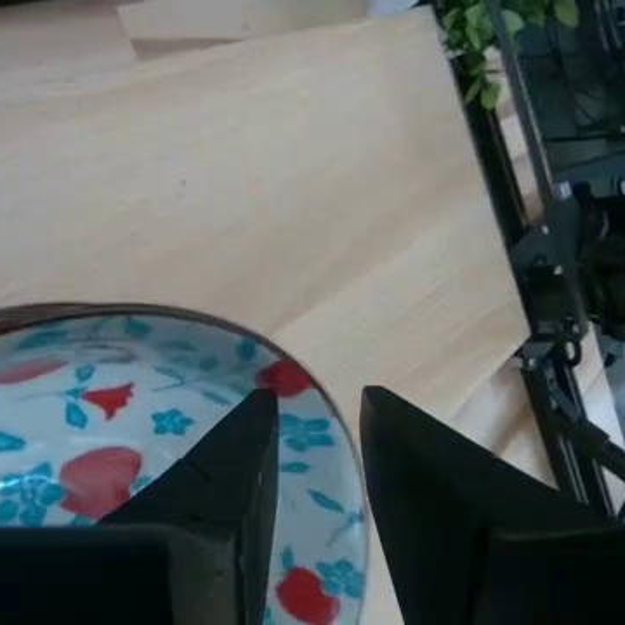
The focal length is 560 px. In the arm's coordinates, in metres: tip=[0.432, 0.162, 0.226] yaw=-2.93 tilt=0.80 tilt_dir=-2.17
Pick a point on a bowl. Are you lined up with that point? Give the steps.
Bowl: pixel (13, 417)
Going straight down, the gripper lands at: (310, 416)
Error right in the image: about -0.047 m
Error up in the image: about -0.001 m
Image right, in the arm's axes = (cos(yaw), sin(yaw)) = (cos(-2.93), sin(-2.93)) = (-0.978, -0.210)
Image up, in the arm's axes = (-sin(yaw), cos(yaw)) = (0.210, -0.978)
Move = error right * image right + error up * image up = -0.047 * (-0.978, -0.210) + (-0.001) * (0.210, -0.978) = (0.046, 0.011) m
Goal = tip + move = (0.432, 0.162) + (0.046, 0.011) = (0.478, 0.173) m
Length of the move = sqrt(0.046^2 + 0.011^2) = 0.047 m
Lined up (within 0.02 m)? 0.047 >= 0.02, so no
